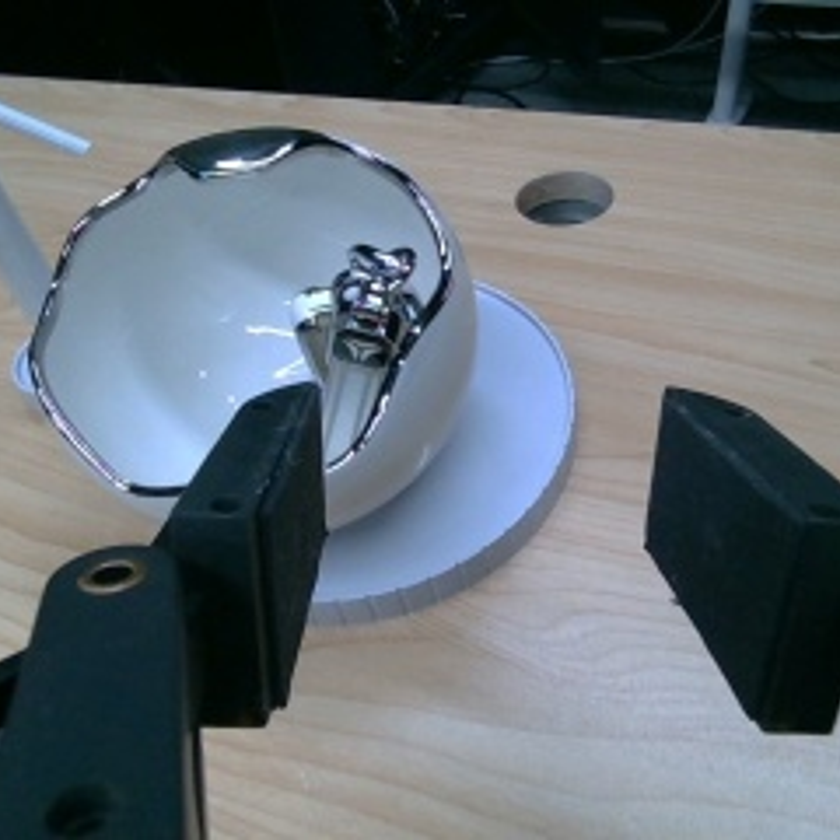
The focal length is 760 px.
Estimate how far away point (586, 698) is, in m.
0.222
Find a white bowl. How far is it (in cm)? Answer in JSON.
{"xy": [208, 285], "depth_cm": 28.0}
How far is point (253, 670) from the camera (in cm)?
7.6
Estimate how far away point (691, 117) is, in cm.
159.2
